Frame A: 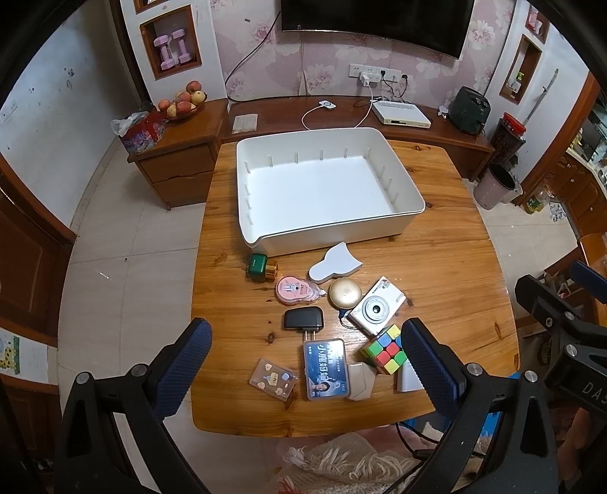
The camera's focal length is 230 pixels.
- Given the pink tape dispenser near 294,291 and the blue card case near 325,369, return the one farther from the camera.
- the pink tape dispenser
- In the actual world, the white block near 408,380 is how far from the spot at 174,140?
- 1209 mm
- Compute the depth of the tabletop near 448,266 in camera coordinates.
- 448 mm
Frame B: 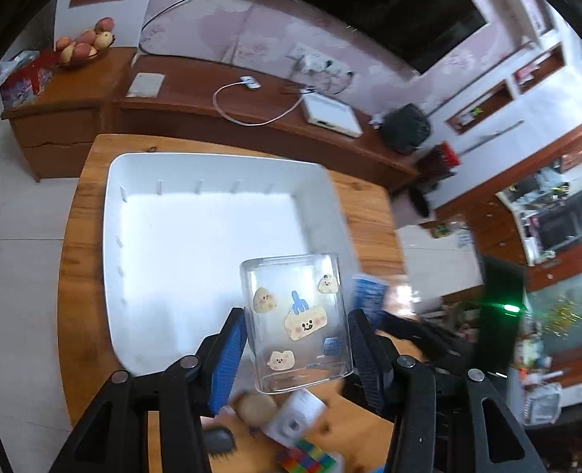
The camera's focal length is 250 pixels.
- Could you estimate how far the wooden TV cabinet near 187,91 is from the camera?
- 785 mm
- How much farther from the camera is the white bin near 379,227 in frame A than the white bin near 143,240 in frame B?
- 137 mm
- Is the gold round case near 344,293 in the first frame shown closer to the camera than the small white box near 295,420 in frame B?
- no
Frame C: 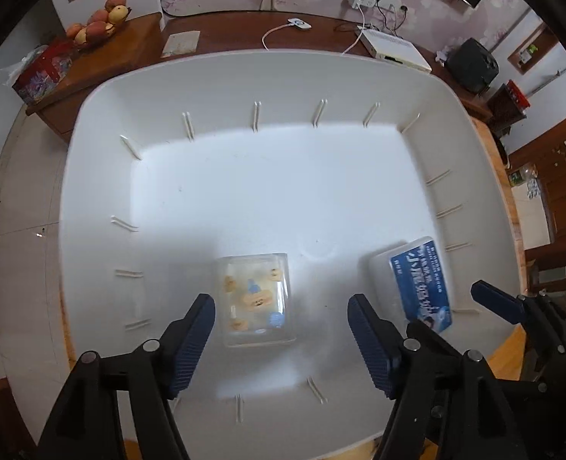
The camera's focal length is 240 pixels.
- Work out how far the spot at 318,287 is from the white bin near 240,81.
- 169 mm
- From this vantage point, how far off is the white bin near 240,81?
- 145 mm
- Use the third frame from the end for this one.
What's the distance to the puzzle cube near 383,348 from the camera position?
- 329 mm
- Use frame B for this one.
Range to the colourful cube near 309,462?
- 212 mm
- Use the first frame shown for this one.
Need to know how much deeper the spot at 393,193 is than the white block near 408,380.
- 180 mm
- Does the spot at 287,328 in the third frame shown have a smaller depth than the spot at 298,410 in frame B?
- yes
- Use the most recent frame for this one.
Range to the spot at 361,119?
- 217 mm
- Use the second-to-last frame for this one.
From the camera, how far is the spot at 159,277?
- 273 mm
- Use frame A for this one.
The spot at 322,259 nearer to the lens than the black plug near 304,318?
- no
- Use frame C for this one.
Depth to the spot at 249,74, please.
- 140 mm
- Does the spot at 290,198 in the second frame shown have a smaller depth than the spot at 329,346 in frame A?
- no
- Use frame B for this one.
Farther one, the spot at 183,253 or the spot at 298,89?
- the spot at 298,89
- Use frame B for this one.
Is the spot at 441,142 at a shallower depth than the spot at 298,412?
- no
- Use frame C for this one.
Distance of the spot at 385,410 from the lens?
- 99 mm
